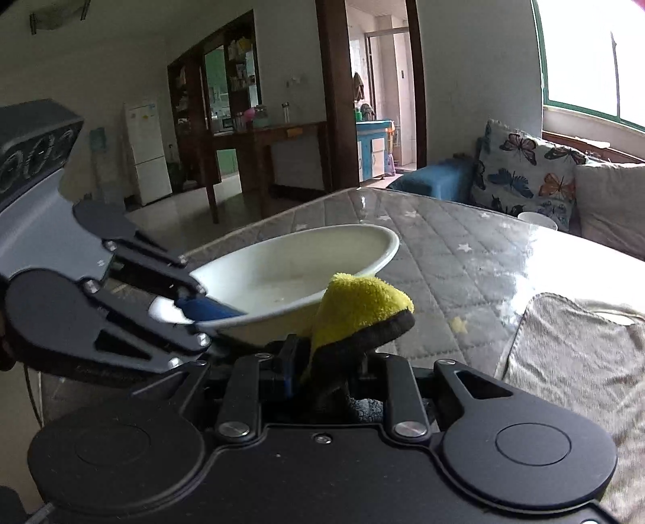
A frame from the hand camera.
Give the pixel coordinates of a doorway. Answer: [374, 100]
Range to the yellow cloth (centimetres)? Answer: About 10.7 centimeters.
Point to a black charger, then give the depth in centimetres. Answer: No black charger visible.
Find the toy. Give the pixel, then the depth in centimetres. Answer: Not in view.
